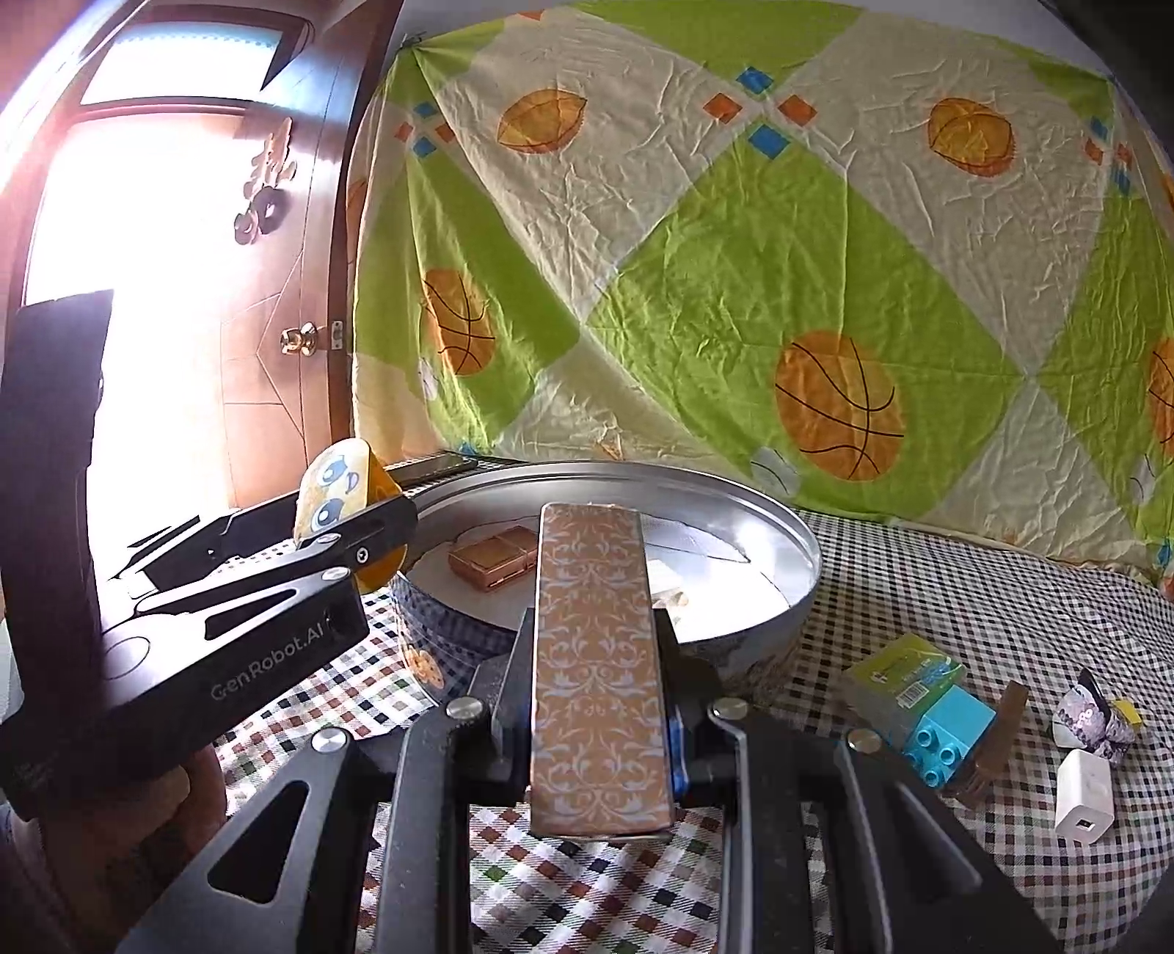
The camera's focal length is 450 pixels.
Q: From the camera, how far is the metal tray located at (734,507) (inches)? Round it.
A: 14in from the camera.
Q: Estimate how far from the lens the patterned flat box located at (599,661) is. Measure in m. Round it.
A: Estimated at 0.08m.
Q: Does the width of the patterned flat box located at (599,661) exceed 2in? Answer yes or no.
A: No
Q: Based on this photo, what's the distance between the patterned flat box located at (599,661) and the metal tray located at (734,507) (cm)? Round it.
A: Around 29cm, point to point.
